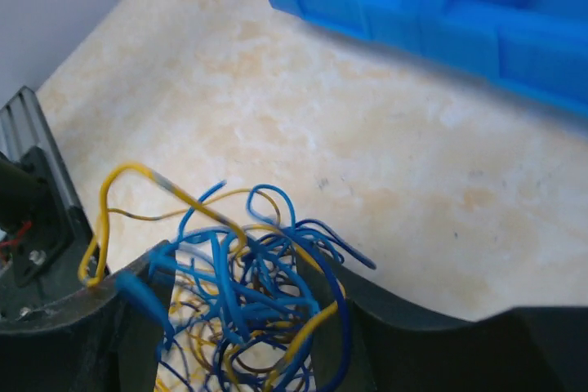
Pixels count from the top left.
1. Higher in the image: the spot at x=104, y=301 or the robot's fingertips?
the robot's fingertips
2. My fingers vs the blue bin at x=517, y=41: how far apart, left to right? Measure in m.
right: 0.123
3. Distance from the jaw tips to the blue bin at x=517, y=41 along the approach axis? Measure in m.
0.071
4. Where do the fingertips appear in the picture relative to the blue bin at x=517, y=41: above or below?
below
